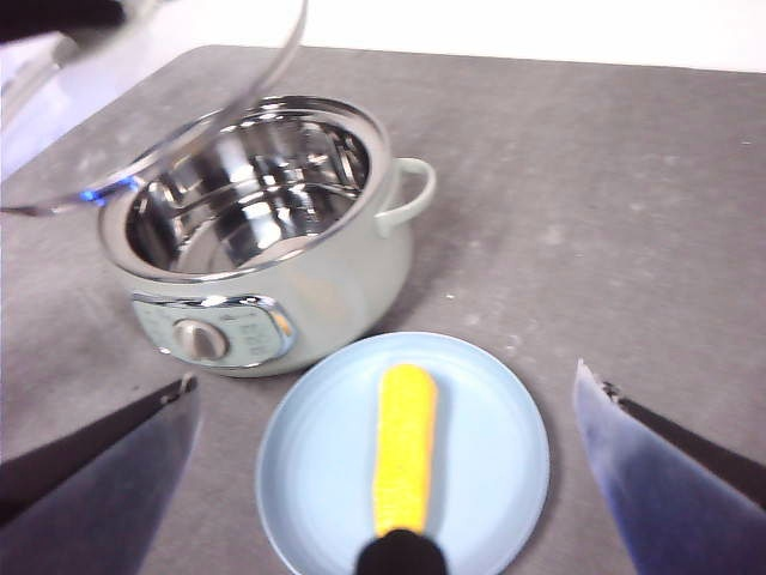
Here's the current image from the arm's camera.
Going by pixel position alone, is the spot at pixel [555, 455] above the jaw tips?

No.

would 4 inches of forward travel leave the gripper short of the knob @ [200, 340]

Yes.

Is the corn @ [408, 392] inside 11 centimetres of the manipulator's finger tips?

No.

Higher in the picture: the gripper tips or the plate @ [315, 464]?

The gripper tips.

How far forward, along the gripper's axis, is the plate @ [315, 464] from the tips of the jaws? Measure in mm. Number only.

205

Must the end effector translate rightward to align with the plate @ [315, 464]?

No.

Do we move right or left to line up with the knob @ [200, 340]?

left

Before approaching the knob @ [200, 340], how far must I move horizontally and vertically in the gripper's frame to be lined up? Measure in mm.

left: 135, down: 102

